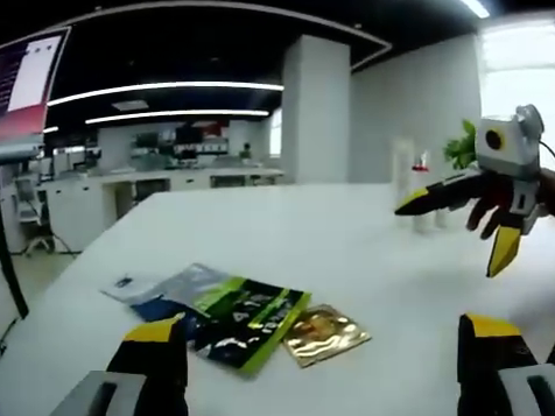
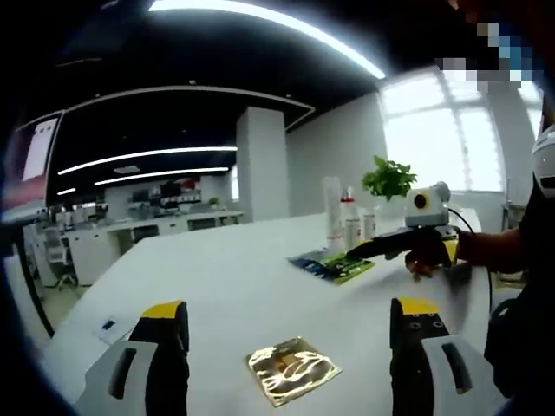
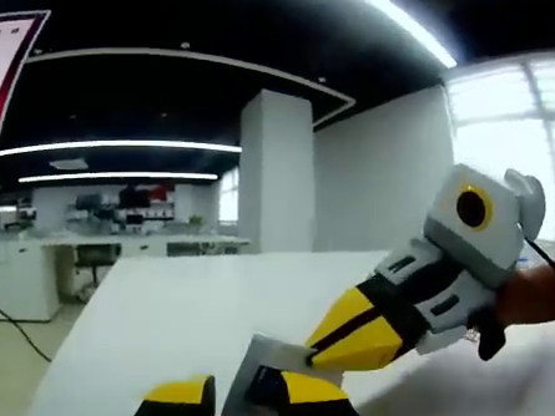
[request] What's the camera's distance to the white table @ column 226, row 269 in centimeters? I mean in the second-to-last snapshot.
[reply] 37.4 cm.
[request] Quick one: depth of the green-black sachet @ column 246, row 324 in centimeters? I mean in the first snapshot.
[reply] 18.9 cm.
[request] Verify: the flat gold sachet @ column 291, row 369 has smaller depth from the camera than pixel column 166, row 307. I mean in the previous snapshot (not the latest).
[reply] No.
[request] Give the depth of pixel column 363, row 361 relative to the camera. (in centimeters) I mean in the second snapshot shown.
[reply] 11.3 cm.
